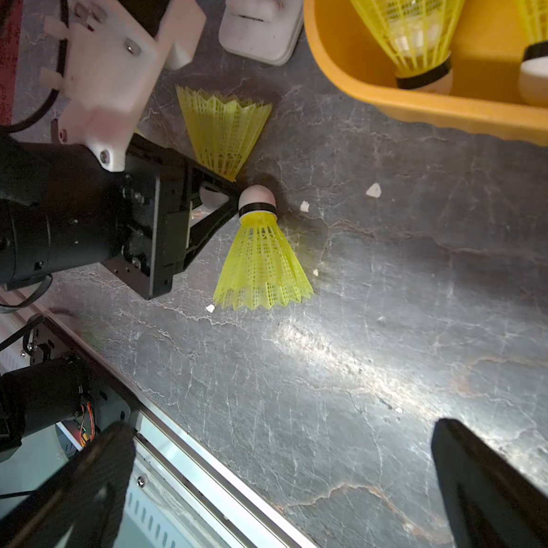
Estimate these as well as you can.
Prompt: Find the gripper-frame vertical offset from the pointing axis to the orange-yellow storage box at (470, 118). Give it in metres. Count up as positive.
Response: 0.080

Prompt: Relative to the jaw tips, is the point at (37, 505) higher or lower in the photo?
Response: lower

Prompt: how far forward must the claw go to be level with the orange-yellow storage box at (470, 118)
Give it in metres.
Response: 0.064

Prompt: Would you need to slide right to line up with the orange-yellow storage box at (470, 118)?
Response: yes

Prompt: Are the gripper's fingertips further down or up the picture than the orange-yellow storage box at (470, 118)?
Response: down

